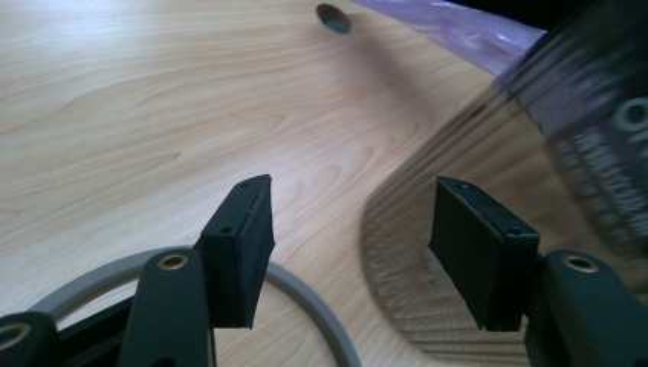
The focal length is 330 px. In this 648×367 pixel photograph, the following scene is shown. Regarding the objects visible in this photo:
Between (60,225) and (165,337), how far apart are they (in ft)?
0.61

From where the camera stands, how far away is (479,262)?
7.8 cm

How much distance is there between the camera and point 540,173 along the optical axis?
5.46 inches

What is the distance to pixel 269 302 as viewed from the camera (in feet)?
0.72

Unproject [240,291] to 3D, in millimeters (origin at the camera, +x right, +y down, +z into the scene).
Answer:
(-18, 23, 72)

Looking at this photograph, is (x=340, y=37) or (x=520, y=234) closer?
(x=520, y=234)

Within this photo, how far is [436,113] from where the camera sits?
1.319 feet

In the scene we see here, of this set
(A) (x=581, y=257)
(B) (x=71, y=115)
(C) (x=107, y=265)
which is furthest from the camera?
(B) (x=71, y=115)

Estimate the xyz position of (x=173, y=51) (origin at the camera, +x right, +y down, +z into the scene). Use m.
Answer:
(-0.125, -0.110, 0.274)

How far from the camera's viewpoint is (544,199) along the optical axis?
13.7 centimetres

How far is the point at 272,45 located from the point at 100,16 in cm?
14.4

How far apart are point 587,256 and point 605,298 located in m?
0.01

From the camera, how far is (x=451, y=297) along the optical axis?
0.656 ft

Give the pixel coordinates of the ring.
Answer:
(306, 295)

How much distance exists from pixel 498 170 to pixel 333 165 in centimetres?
15.5

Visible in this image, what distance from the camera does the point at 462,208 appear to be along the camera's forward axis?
86 millimetres

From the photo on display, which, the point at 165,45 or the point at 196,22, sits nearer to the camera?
the point at 165,45

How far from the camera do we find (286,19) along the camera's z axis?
0.36m
